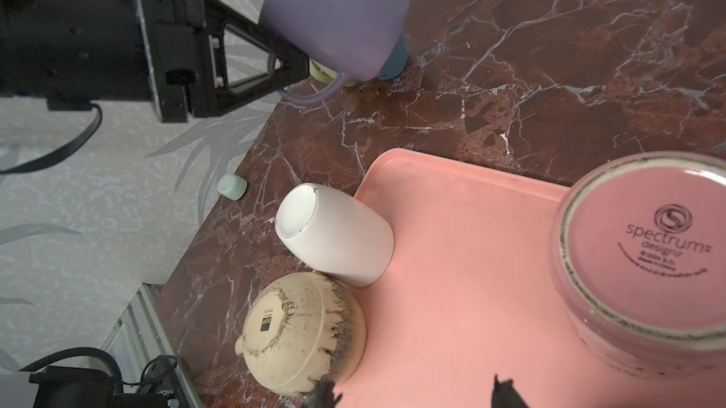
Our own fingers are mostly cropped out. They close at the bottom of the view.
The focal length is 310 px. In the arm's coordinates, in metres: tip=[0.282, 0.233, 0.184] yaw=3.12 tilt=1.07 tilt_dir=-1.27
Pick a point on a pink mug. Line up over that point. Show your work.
Pink mug: pixel (693, 279)
Where the gripper would land: (530, 405)
Offset right in the image ≈ 0.089 m
Offset up in the image ≈ 0.038 m
Image right, in the arm's axes = (cos(yaw), sin(yaw)) = (cos(3.12), sin(3.12)) = (-1.000, 0.022)
Image up, in the arm's axes = (-sin(yaw), cos(yaw)) = (-0.022, -1.000)
Move = offset right · image right + offset up · image up = 0.089 · (-1.000, 0.022) + 0.038 · (-0.022, -1.000) = (-0.090, -0.036) m
Goal = tip + move = (0.282, 0.233) + (-0.090, -0.036) = (0.192, 0.197) m
Length of the move = √((-0.090)² + (-0.036)²) = 0.097 m
Already lined up (within 0.02 m)? 0.097 ≥ 0.02, so no
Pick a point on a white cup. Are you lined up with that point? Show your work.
White cup: pixel (332, 231)
Where the gripper would land: (530, 405)
Offset right in the image ≈ -0.131 m
Offset up in the image ≈ 0.123 m
Image right, in the arm's axes = (cos(yaw), sin(yaw)) = (cos(3.12), sin(3.12)) = (-1.000, 0.022)
Image up, in the arm's axes = (-sin(yaw), cos(yaw)) = (-0.022, -1.000)
Move = offset right · image right + offset up · image up = -0.131 · (-1.000, 0.022) + 0.123 · (-0.022, -1.000) = (0.128, -0.126) m
Goal = tip + move = (0.282, 0.233) + (0.128, -0.126) = (0.410, 0.107) m
Length of the move = √(0.128² + (-0.126)²) = 0.180 m
Lined up (within 0.02 m)? 0.180 ≥ 0.02, so no
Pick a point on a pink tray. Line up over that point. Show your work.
Pink tray: pixel (464, 308)
Where the gripper would land: (530, 405)
Offset right in the image ≈ -0.044 m
Offset up in the image ≈ 0.069 m
Image right, in the arm's axes = (cos(yaw), sin(yaw)) = (cos(3.12), sin(3.12)) = (-1.000, 0.022)
Image up, in the arm's axes = (-sin(yaw), cos(yaw)) = (-0.022, -1.000)
Move = offset right · image right + offset up · image up = -0.044 · (-1.000, 0.022) + 0.069 · (-0.022, -1.000) = (0.042, -0.070) m
Goal = tip + move = (0.282, 0.233) + (0.042, -0.070) = (0.324, 0.163) m
Length of the move = √(0.042² + (-0.070)²) = 0.082 m
Already lined up (within 0.02 m)? 0.082 ≥ 0.02, so no
